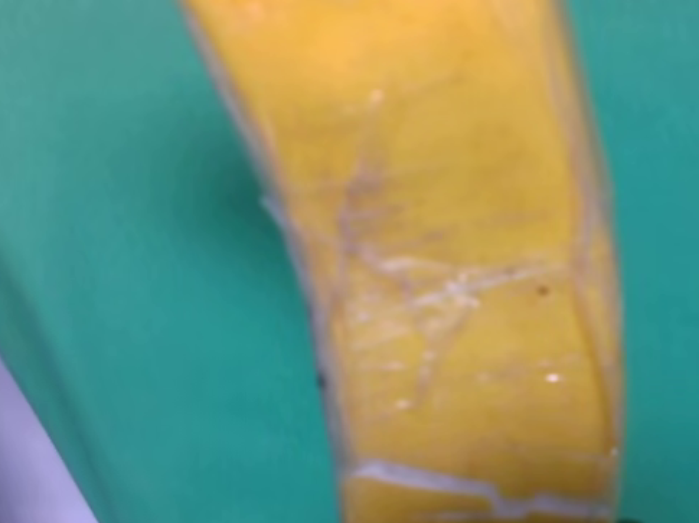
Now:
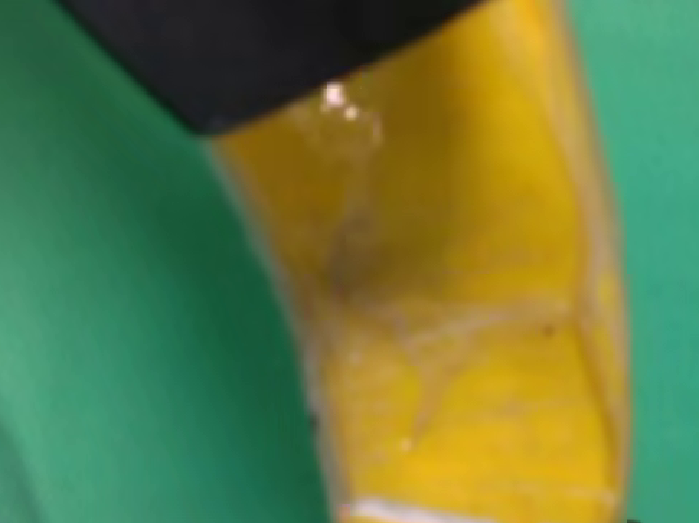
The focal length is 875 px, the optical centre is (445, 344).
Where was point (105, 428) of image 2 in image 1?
[128, 286]
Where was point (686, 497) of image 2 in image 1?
out of view
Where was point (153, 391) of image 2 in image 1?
[179, 244]
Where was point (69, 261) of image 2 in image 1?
[71, 85]
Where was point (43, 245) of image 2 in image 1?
[39, 65]
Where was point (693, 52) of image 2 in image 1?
out of view
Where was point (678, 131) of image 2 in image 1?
out of view
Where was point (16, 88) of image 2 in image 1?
out of view
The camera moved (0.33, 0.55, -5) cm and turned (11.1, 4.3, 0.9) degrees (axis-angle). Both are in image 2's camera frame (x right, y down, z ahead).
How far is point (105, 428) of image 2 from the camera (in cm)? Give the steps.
Match in image 1: (128, 286)
Lens distortion: small
Without the rotation = (128, 286) rotated by (-11.1, -4.3, -0.9) degrees = (49, 463)
Shift in x = 49 - 105 = -56 px
Pixels from centre = 49 - 445 = -396 px
Depth = (focal length × move right - pixels from centre × move ahead) / shift = (875 × 0.33 - (-396) × (-5)) / (-56) = (288.75 - 1980) / (-56) = -1691.25 / (-56) = 30.2 cm
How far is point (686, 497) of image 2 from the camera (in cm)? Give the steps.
Match in image 1: out of view, so can't triangulate
Depth ≈ 30.6 cm
